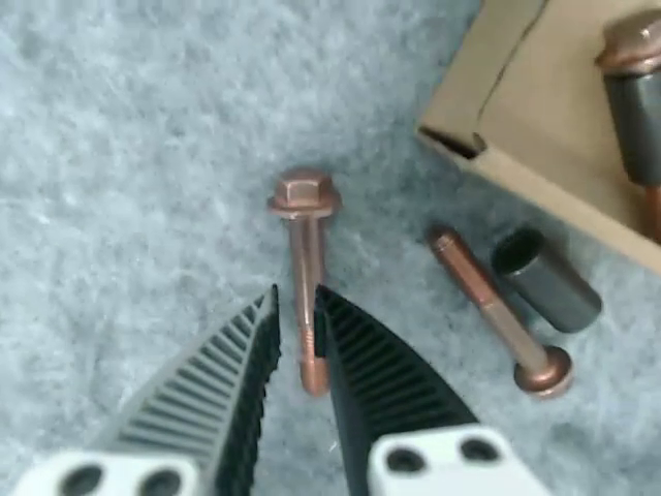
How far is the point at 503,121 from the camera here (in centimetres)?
13.9

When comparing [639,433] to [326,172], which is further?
[639,433]

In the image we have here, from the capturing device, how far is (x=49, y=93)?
124 millimetres

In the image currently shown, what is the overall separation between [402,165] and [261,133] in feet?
0.137

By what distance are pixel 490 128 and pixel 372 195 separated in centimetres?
4.0

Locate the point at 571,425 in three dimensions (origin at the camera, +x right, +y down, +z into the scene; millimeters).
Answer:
(87, 61, 168)

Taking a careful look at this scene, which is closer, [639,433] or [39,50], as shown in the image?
[39,50]

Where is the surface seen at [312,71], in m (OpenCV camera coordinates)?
(-0.005, -0.050, 0.128)

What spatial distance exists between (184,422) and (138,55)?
3.71 inches

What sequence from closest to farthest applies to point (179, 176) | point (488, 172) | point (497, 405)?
point (488, 172)
point (179, 176)
point (497, 405)

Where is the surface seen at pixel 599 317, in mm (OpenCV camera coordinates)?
(92, 21, 158)

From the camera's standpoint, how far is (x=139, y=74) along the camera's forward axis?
125 mm

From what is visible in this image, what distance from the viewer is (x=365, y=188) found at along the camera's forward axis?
139mm

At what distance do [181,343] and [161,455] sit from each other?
74mm

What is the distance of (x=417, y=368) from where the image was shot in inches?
3.86

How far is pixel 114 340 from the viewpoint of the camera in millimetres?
147

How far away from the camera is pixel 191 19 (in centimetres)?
12.2

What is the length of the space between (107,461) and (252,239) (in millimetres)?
78

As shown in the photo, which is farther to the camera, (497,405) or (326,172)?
(497,405)

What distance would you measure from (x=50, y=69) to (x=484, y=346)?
15.3cm

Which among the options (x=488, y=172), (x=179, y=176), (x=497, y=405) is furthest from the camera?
(x=497, y=405)

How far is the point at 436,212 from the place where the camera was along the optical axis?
0.468 feet

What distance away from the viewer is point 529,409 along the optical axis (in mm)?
166
